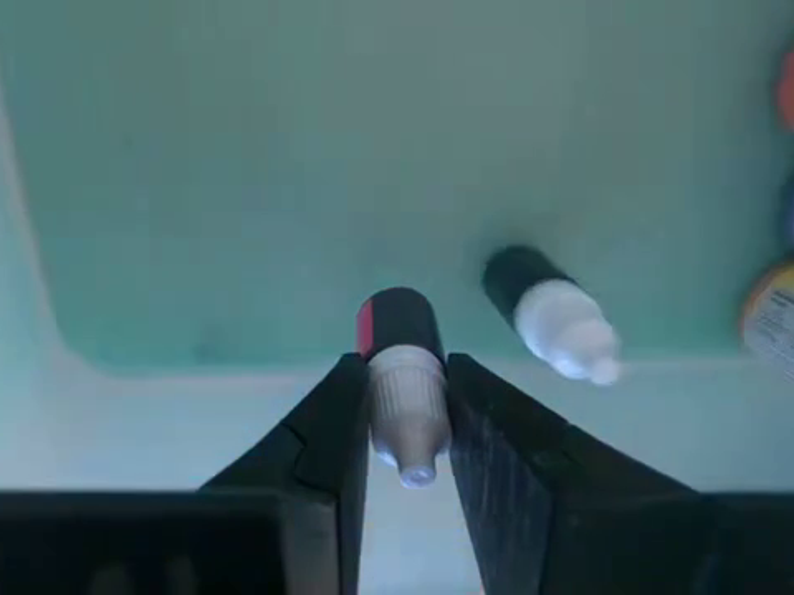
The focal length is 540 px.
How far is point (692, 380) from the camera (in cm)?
17.3
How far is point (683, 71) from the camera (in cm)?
13.1
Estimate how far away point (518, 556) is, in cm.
6.9
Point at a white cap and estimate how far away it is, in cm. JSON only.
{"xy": [407, 382], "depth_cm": 9.6}
